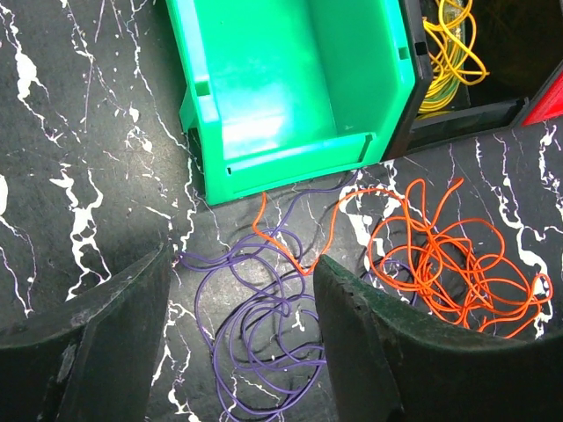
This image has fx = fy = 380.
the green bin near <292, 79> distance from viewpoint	273mm
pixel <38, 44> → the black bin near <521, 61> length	320mm
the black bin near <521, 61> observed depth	277mm
